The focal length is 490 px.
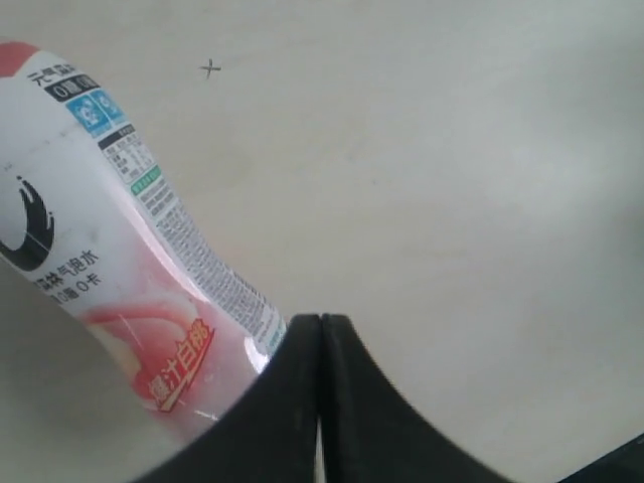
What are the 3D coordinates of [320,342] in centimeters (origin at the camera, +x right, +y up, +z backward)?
(0.0, -2.5, -10.0)

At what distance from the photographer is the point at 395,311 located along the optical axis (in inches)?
11.31

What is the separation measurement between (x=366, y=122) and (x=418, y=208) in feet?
0.193

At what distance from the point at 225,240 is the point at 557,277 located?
225 mm

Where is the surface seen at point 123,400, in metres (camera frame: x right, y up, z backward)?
(-0.092, -0.085, -0.234)

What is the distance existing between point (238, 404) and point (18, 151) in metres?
0.120

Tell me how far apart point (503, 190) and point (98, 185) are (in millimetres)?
237

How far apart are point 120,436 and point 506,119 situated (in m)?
0.274

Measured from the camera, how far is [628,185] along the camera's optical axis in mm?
352

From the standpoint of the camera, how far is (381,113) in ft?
0.892

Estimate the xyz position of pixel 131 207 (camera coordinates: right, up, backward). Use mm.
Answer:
(-65, 4, -172)

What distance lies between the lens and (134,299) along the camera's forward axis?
0.174 metres

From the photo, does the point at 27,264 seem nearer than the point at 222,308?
Yes

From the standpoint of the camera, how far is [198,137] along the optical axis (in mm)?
236

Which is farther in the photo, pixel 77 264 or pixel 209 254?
pixel 209 254

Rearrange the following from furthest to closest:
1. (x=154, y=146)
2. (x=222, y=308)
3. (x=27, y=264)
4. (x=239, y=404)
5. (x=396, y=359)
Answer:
1. (x=396, y=359)
2. (x=154, y=146)
3. (x=222, y=308)
4. (x=27, y=264)
5. (x=239, y=404)

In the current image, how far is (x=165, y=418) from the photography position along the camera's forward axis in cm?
19.1

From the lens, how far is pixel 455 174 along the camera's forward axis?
294 mm

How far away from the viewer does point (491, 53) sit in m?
0.297

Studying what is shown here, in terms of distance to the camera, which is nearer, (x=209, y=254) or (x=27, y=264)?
(x=27, y=264)

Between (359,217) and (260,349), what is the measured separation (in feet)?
0.339

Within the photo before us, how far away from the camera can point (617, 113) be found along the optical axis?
342 millimetres

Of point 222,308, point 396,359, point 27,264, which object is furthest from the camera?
point 396,359
